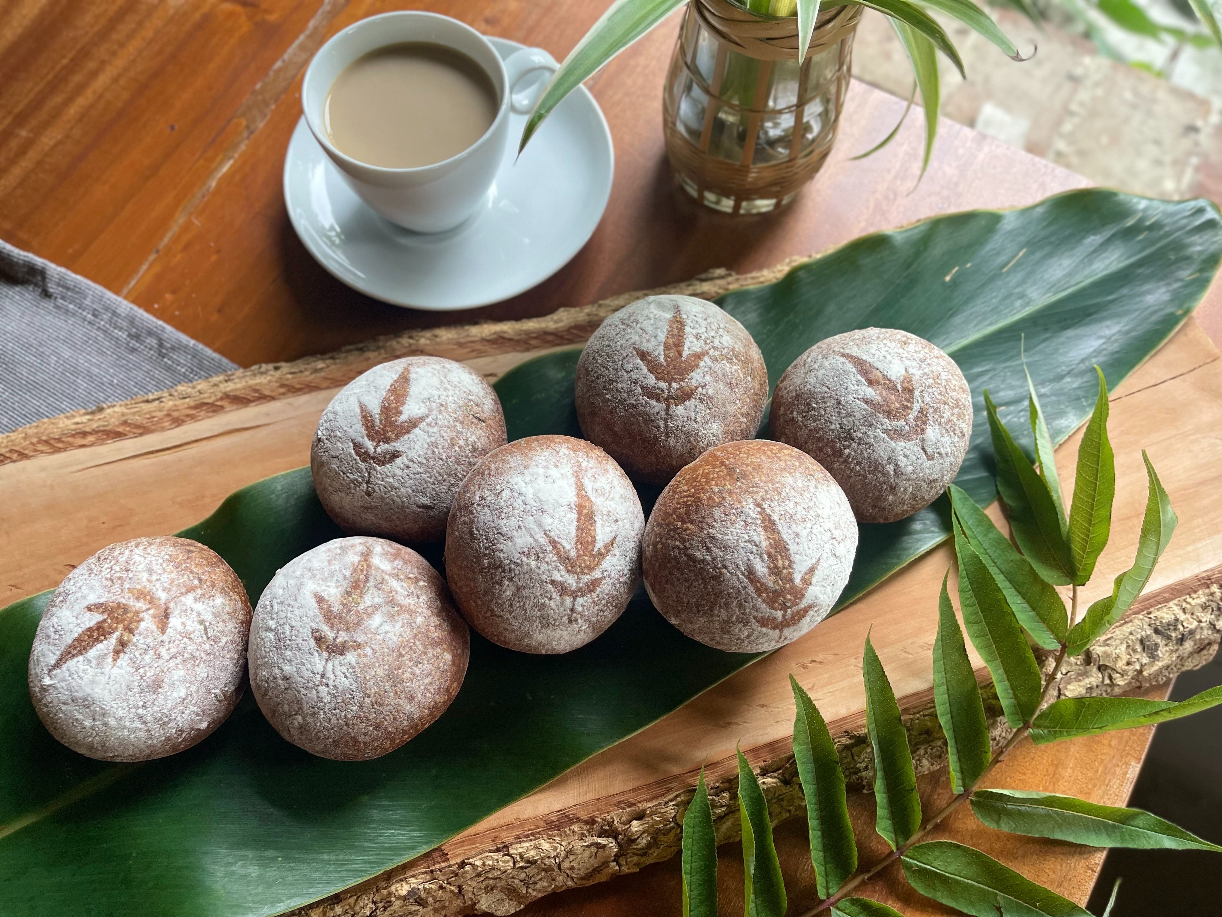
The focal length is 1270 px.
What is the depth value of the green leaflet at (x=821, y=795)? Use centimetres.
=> 47.1
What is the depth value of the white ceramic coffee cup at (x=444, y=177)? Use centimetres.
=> 53.2
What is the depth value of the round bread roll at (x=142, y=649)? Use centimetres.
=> 45.5
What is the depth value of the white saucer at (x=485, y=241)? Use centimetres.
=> 58.9
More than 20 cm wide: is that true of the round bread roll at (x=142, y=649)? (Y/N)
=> N
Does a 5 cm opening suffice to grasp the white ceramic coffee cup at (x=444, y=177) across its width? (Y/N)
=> N
